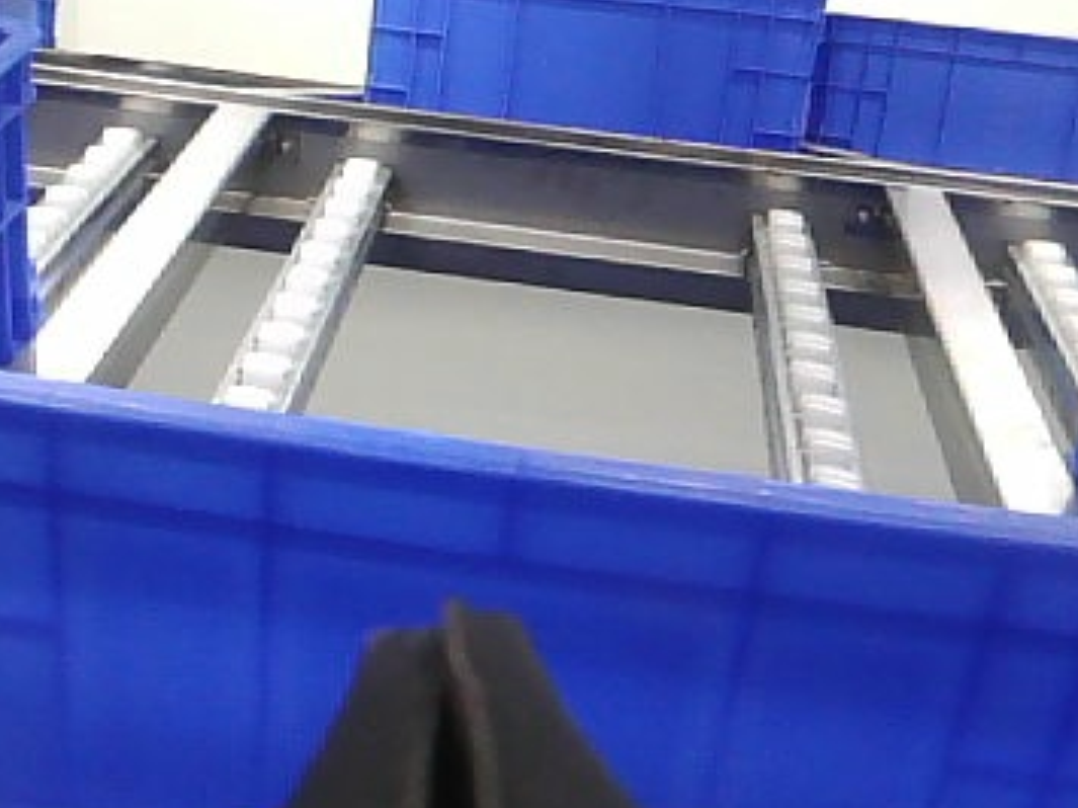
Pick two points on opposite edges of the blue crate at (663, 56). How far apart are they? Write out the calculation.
Actual size ≈ 37.8 cm
Opposite edges: (373, 25), (808, 70)
Apparent size = sqrt((808 - 373)^2 + (70 - 25)^2) = 437 px
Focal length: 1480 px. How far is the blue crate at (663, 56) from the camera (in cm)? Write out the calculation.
Distance from the camera = focal length * actual size / apparent size = 1480 * 37.8 / 437 = 128.0 cm
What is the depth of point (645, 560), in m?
0.404
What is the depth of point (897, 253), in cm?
97.3
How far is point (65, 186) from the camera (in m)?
0.917
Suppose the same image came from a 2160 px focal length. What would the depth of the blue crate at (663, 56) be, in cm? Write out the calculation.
Distance from the camera = focal length * actual size / apparent size = 2160 * 37.8 / 437 = 186.8 cm
